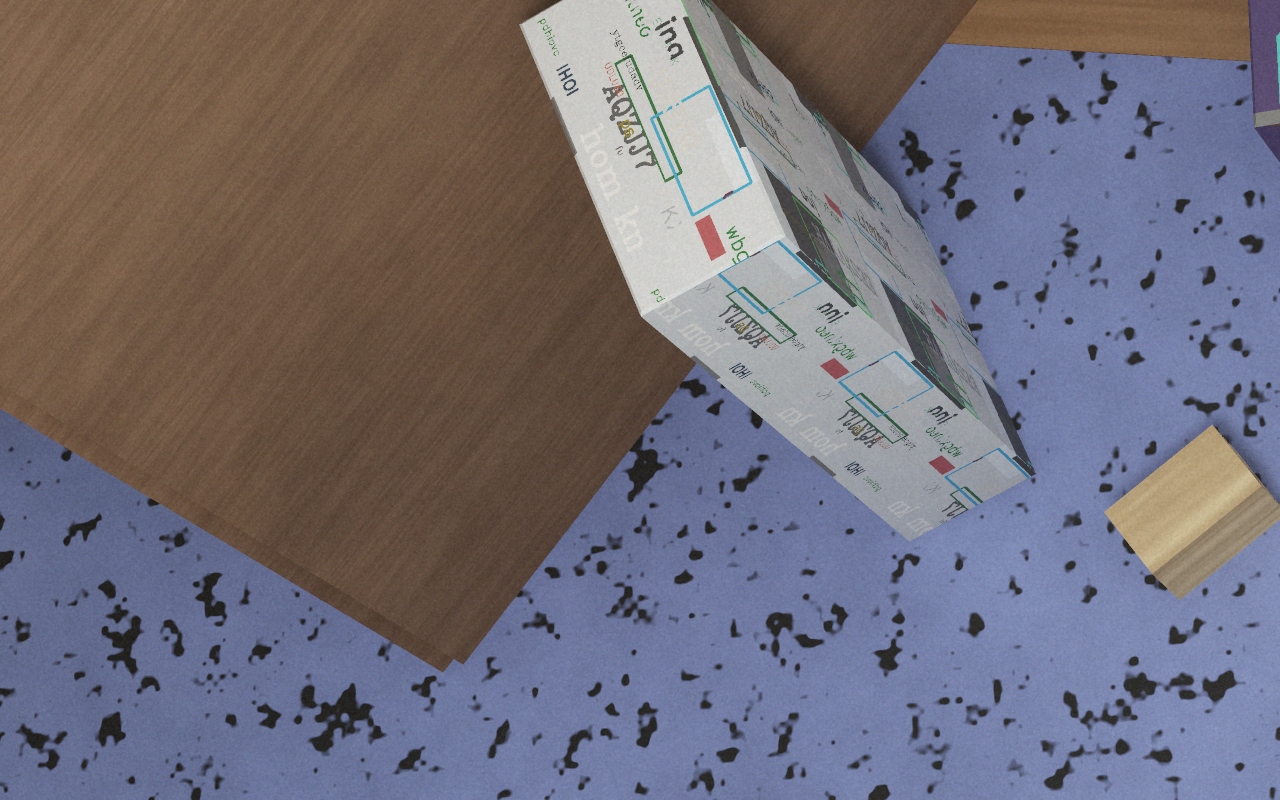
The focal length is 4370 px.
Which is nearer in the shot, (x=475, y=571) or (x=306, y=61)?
(x=306, y=61)

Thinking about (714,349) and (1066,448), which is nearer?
(714,349)

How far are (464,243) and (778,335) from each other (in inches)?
3.89

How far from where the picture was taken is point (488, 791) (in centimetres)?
119.8

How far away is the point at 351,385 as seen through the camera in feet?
3.60

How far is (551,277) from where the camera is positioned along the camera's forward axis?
1.14 m

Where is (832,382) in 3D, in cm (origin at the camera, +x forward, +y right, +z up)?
(107.4, 4.7, 0.4)

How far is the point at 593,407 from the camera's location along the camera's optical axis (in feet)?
3.89

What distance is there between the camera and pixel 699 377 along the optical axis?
47.72 inches

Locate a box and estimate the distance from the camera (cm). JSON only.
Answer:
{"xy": [777, 254], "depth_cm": 100.8}

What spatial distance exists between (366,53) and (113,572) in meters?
0.29

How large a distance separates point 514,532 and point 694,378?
68mm

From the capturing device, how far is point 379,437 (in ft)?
3.67

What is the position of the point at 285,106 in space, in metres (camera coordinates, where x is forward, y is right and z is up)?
(1.016, -0.082, 0.068)

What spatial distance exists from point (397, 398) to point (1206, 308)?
0.22 meters

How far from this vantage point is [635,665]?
1.19 metres

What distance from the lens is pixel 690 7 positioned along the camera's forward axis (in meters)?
1.04

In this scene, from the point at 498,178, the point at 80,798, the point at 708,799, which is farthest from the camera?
the point at 80,798
